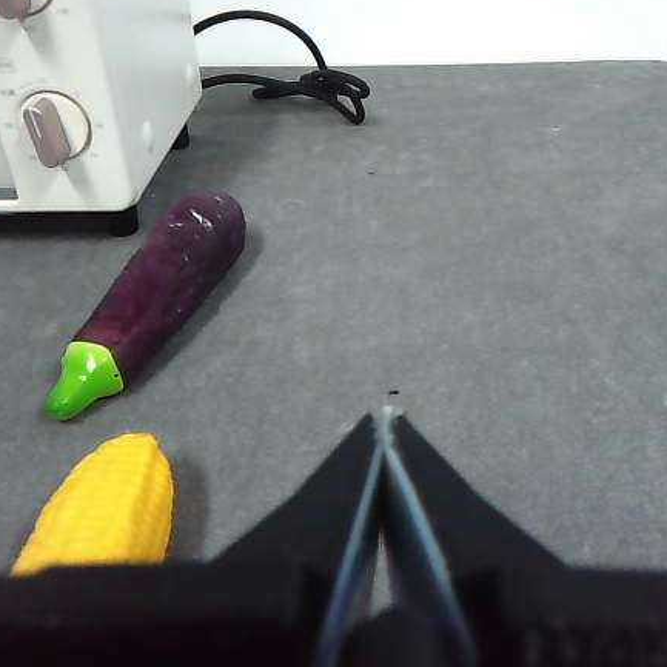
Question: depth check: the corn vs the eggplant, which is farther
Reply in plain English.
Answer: The eggplant, by depth.

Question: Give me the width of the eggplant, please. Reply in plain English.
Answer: It measures about 1.4 inches.

